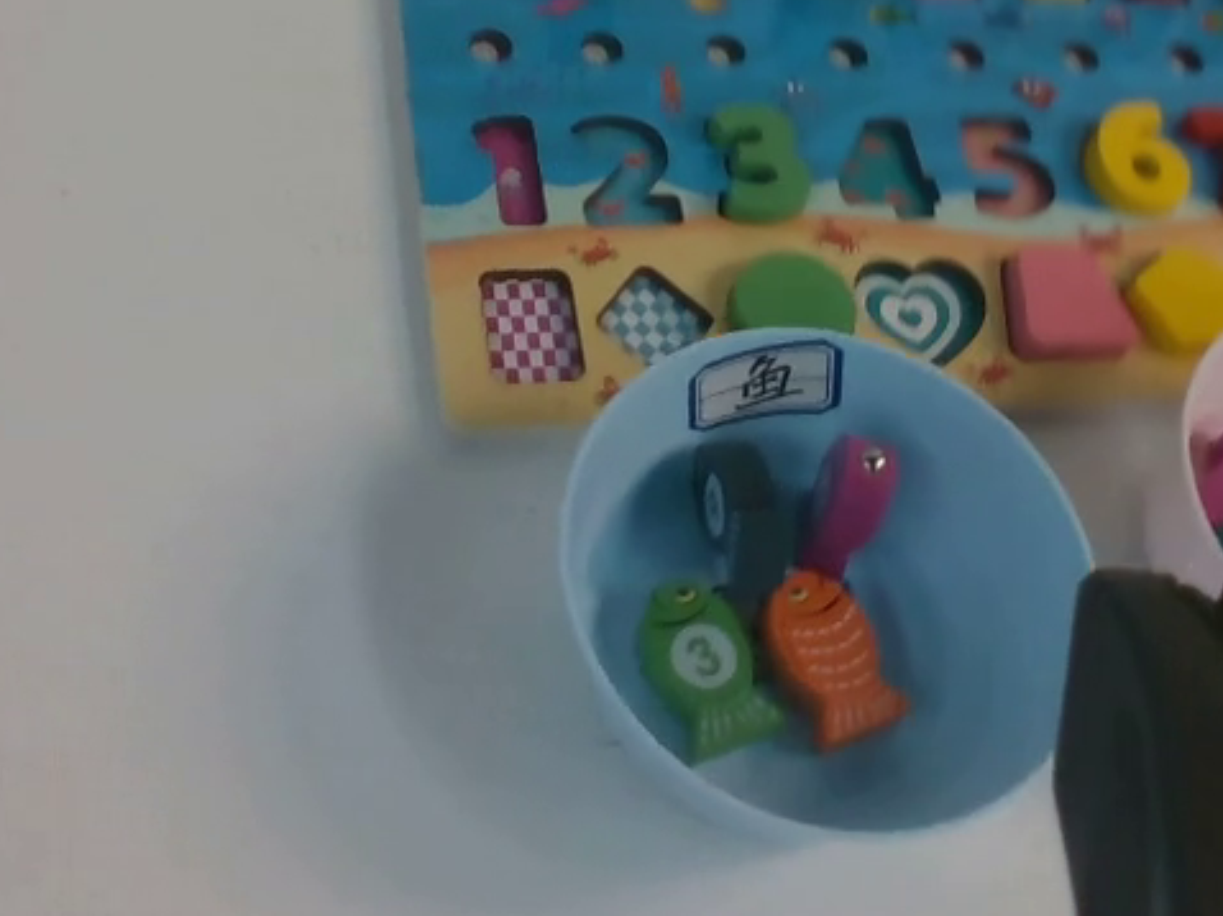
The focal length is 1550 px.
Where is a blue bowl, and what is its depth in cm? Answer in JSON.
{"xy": [968, 574], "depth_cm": 37.4}
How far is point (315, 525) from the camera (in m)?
0.366
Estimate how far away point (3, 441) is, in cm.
36.4
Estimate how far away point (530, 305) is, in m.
0.400
